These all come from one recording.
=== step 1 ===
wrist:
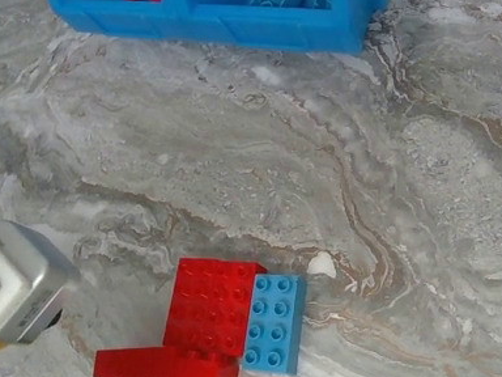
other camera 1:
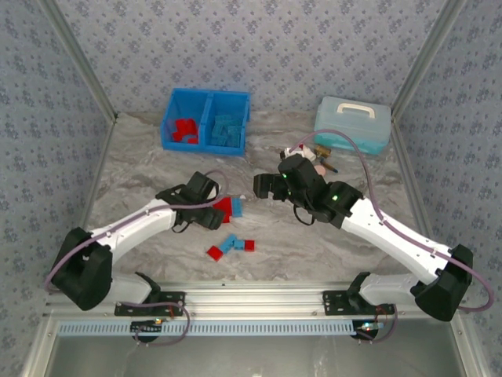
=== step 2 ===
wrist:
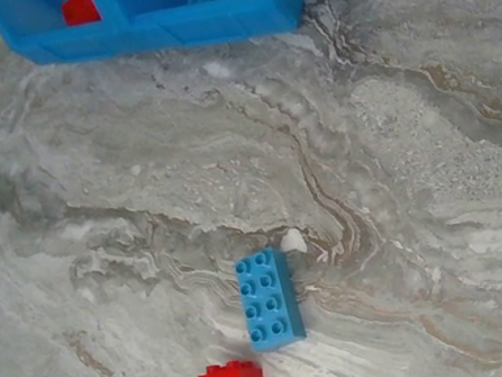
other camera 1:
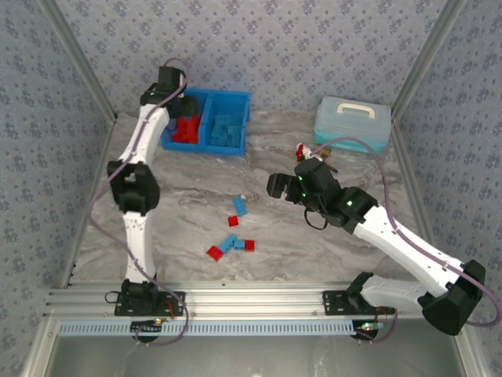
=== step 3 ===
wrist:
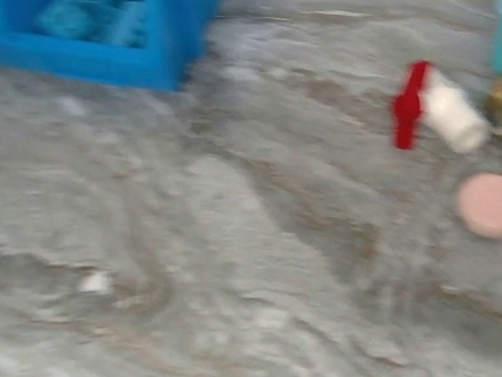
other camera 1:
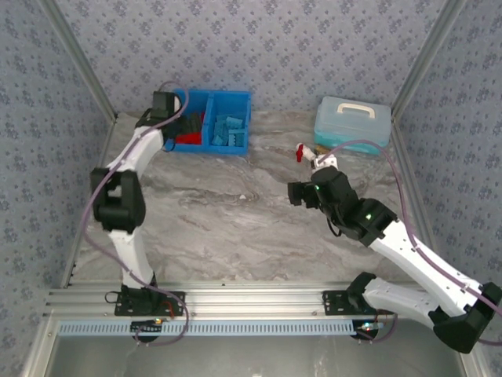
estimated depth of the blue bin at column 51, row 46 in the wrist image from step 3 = 443 mm
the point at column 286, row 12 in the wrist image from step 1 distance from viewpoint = 385 mm
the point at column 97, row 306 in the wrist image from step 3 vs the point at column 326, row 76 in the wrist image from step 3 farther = The point at column 326, row 76 in the wrist image from step 3
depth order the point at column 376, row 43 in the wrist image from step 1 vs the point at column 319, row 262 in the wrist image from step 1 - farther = The point at column 376, row 43 in the wrist image from step 1
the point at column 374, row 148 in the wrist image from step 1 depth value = 372 mm
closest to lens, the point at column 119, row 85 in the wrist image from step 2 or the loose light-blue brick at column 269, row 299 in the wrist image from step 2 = The loose light-blue brick at column 269, row 299 in the wrist image from step 2
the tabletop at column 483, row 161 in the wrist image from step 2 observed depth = 307 mm
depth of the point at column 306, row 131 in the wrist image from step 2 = 387 mm
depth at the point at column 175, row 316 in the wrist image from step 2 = 399 mm
